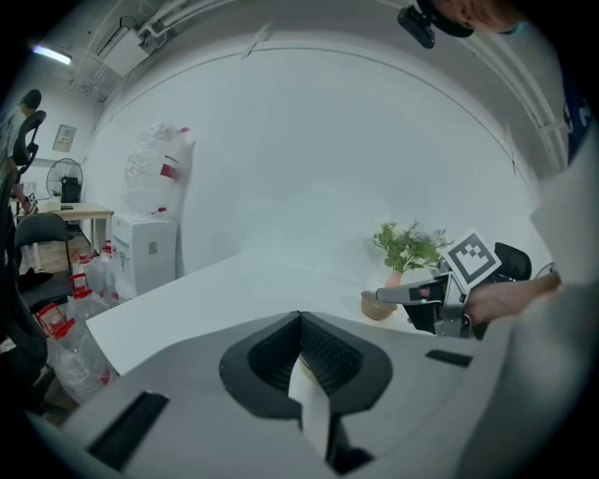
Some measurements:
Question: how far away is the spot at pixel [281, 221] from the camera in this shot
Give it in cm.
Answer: approximately 63.3 cm

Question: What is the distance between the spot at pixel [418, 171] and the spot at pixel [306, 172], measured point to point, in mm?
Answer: approximately 568 mm

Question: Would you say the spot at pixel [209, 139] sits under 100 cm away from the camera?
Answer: yes

